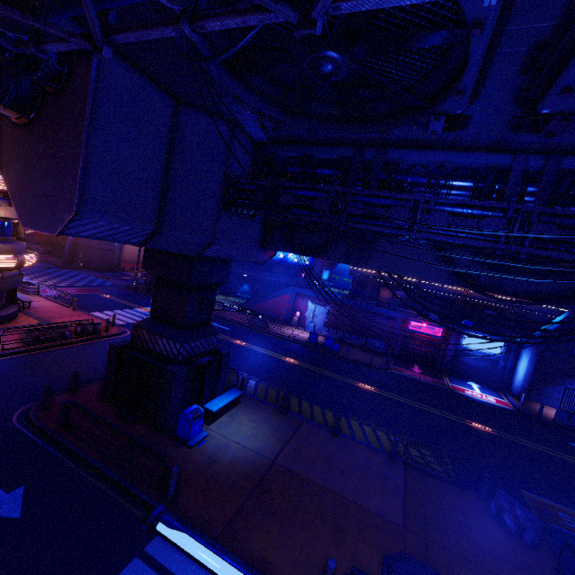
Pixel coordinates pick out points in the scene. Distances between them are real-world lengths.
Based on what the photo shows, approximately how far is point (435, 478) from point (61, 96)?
19227 millimetres

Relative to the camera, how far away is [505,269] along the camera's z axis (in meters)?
10.3

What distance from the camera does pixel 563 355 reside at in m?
24.6

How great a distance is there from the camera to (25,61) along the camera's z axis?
6.77 metres

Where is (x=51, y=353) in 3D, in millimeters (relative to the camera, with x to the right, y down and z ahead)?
(-13907, 3894, 16953)

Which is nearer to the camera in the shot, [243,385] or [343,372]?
[243,385]

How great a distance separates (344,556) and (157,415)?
329 inches

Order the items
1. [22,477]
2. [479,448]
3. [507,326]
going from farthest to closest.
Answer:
[479,448], [507,326], [22,477]

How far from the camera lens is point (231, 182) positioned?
11570mm

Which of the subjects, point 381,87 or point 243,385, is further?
point 243,385

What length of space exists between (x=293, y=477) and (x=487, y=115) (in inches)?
517

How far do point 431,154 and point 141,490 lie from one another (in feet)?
47.7

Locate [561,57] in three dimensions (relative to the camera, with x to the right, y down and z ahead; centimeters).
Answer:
(401, -338, 421)

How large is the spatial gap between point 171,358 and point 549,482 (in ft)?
63.3

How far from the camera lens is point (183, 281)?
1236cm

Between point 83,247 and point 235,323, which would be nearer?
point 235,323

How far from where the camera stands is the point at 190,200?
10.8m

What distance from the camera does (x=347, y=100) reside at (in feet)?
21.4

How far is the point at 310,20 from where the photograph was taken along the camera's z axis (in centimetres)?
224

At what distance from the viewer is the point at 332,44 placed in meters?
4.78

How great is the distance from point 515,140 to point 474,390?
2448cm

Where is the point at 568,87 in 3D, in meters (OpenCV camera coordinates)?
(4.30, -3.06, 4.40)

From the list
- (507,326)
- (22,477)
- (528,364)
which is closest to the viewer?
(22,477)
